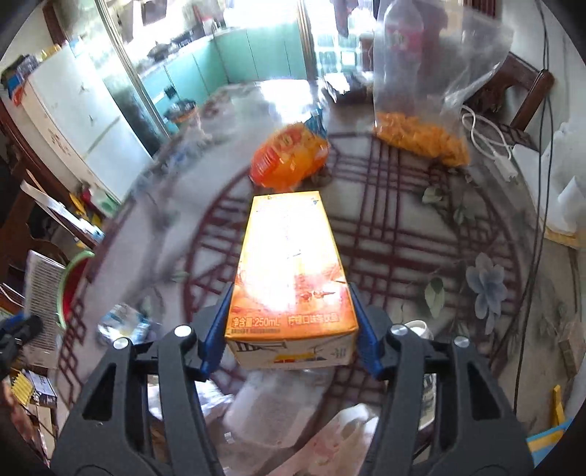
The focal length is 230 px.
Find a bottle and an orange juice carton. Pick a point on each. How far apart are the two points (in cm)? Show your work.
Bottle: at (401, 85), depth ≈ 25.7 cm
Orange juice carton: at (292, 316), depth ≈ 9.1 cm
Gap in the image plane ≈ 30.2 cm
Depth gap = 25.7 - 9.1 = 16.6 cm
Distance = √(gap in the image plane² + depth gap²) = √(30.2² + 16.6²) = 34.5 cm
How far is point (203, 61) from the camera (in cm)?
181.0
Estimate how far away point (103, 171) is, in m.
1.183
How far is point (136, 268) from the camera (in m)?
0.267
